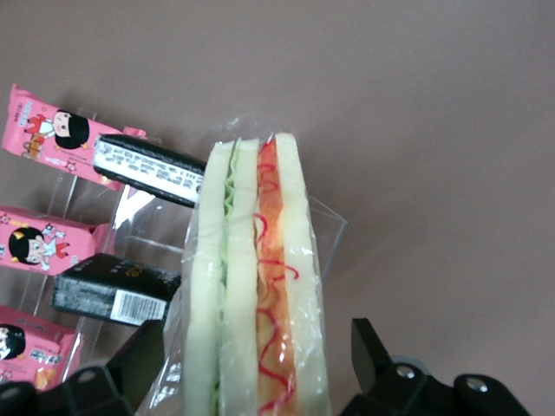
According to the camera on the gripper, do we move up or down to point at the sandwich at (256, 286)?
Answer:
up
